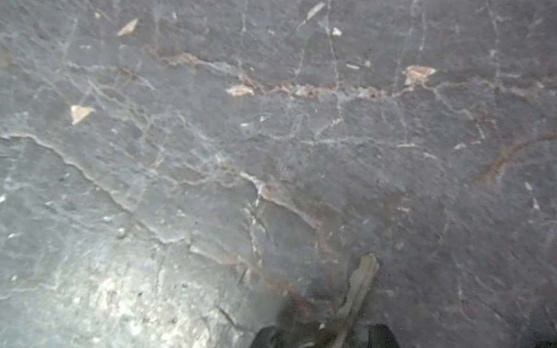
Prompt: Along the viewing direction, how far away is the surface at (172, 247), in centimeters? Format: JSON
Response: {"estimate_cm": 10.9}

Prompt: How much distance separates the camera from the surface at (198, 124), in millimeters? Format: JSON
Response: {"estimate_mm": 105}

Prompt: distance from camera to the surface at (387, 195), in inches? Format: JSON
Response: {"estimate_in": 3.9}

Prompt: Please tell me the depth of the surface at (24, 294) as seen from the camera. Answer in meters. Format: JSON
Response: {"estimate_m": 0.115}

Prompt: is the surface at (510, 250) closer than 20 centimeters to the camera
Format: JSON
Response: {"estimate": true}

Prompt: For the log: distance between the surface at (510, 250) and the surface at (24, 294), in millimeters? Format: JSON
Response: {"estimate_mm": 126}

